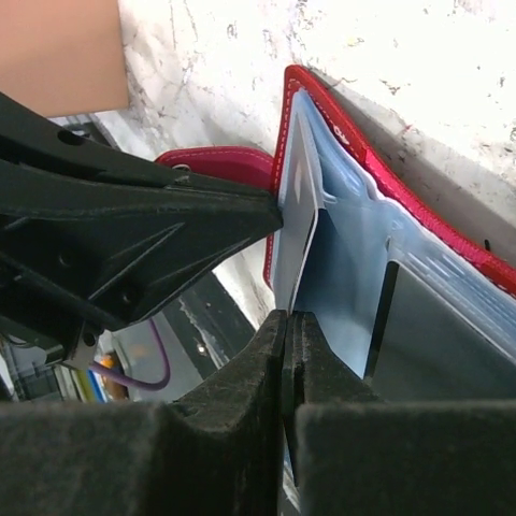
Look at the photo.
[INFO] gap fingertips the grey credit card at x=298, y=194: 4 cm
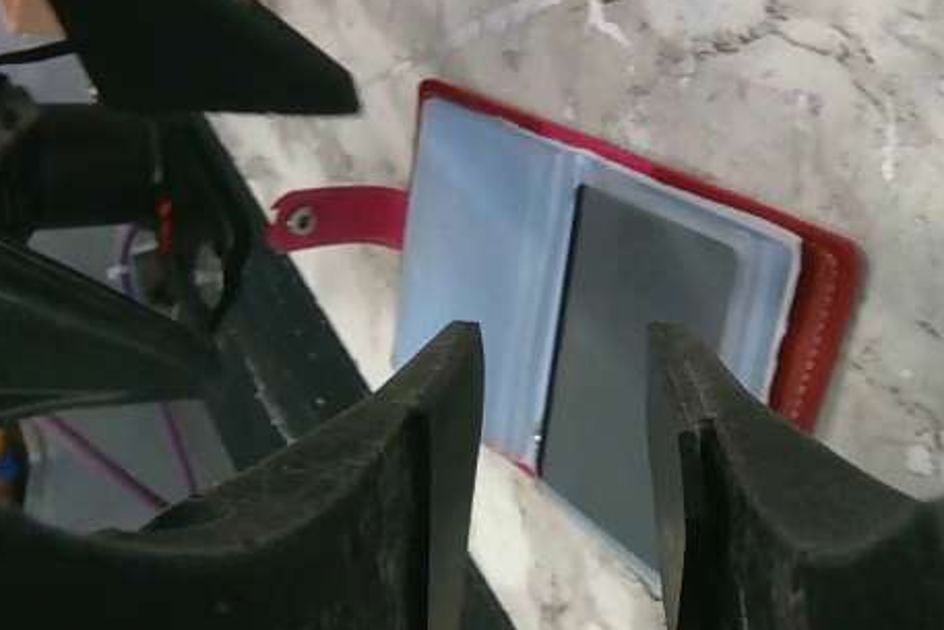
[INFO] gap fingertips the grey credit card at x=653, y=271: 6 cm
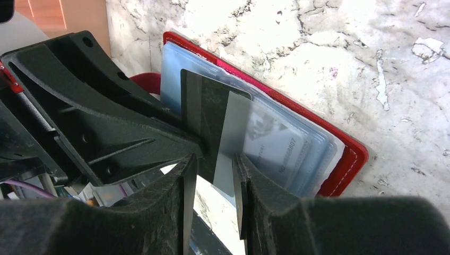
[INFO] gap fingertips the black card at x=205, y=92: 4 cm
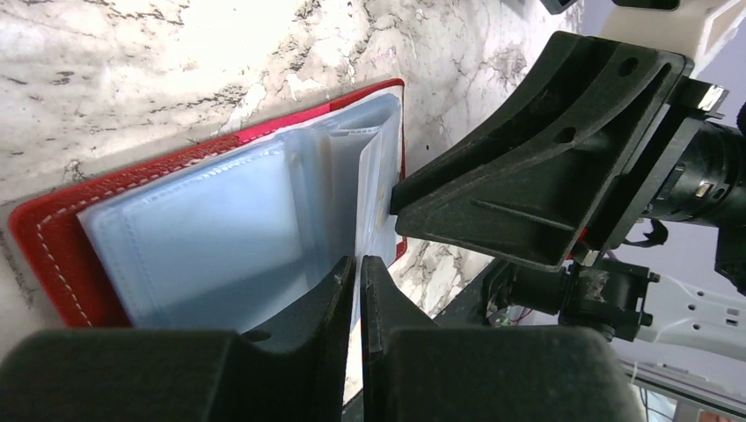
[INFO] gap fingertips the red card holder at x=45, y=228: 9 cm
